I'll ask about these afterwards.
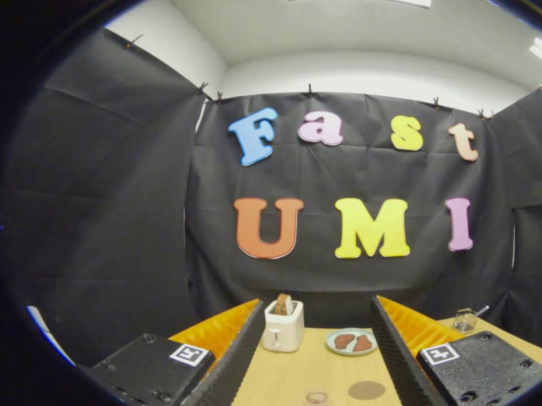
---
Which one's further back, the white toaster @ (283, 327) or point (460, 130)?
point (460, 130)
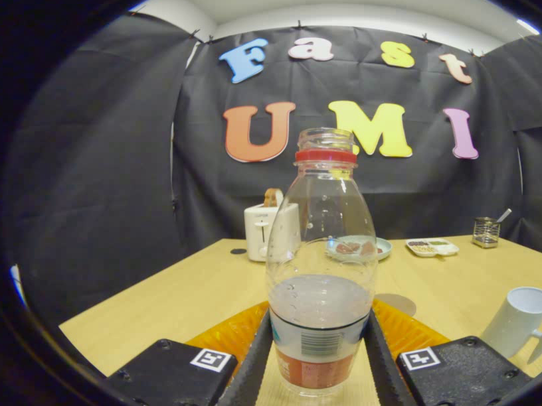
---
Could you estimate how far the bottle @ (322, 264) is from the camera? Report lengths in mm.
92 millimeters
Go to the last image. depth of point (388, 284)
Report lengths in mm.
370 millimeters
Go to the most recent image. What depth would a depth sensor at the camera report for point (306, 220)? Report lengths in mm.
98 millimeters
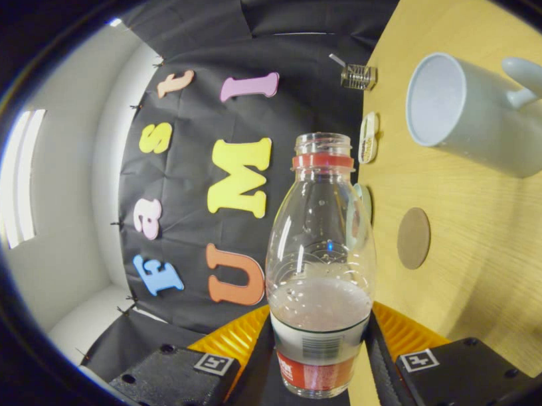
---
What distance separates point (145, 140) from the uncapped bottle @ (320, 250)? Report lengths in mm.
1413 millimeters
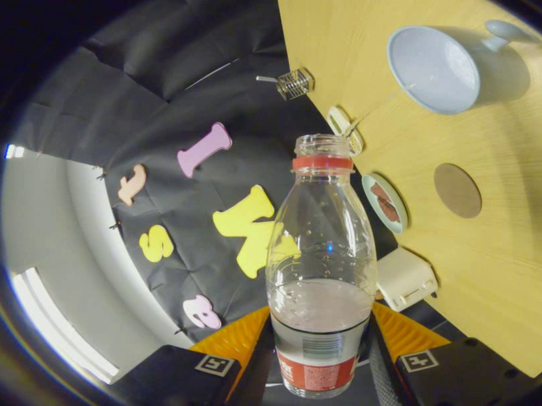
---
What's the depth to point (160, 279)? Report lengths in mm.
1129 millimeters
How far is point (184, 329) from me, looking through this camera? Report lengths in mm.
1097 millimeters
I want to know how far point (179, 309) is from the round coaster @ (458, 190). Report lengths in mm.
1437 millimeters
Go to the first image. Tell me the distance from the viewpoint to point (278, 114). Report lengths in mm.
1162 millimeters
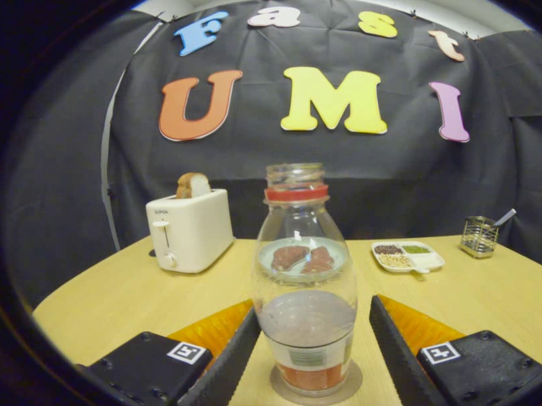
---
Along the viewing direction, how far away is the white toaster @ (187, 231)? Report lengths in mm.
391 millimeters
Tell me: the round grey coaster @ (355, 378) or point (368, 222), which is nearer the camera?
the round grey coaster @ (355, 378)
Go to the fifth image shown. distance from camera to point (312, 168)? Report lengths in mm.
103 millimeters
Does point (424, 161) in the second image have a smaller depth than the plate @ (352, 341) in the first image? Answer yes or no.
no
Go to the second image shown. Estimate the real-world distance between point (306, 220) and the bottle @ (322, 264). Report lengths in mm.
24 millimeters
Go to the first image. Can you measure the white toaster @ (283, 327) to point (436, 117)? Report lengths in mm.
1513 millimeters
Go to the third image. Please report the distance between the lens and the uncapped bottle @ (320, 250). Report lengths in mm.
95 millimeters
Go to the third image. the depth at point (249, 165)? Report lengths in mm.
910 millimeters
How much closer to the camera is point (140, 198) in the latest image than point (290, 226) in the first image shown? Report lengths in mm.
242 millimeters
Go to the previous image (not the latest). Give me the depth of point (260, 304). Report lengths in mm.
900 millimeters
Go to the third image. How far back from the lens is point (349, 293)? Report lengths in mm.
91 millimeters
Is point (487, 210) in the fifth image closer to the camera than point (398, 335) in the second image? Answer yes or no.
no
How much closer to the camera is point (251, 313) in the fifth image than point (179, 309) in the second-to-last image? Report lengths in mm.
976 millimeters
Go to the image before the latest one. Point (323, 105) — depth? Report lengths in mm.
639 millimeters
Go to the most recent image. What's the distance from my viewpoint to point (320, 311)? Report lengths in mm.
94 millimeters
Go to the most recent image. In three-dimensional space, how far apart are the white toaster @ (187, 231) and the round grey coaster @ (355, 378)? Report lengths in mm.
375 millimeters
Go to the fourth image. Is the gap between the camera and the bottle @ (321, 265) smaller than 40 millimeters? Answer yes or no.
no
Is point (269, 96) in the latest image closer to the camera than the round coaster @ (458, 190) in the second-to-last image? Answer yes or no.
no
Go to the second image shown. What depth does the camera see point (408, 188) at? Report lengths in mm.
746 millimeters
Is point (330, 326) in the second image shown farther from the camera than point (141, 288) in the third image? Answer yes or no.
no
